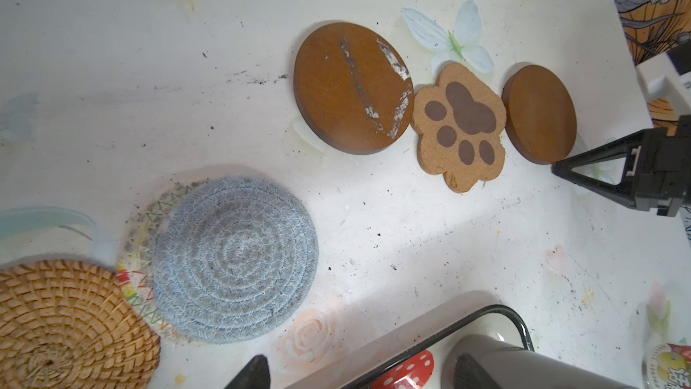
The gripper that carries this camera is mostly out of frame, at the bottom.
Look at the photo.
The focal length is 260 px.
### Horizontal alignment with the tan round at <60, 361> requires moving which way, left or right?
Going by the photo, left.

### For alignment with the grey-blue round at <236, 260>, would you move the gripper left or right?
Left, judging by the image.

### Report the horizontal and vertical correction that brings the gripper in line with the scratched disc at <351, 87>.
Shift 0.008 meters to the left and 0.083 meters up.

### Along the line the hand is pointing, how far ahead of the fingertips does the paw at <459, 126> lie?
Approximately 0.218 meters.

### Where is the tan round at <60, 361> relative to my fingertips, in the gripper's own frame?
In the end effector's own frame, reaching the tan round at <60, 361> takes a move of 0.177 meters to the left, 0.051 meters down and 0.044 meters forward.

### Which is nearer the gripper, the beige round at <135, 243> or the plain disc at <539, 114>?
Go with the beige round.

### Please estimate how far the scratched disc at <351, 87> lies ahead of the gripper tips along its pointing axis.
0.192 meters forward.

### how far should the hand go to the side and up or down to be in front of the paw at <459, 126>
Jog 0.102 meters to the right and 0.049 meters up.

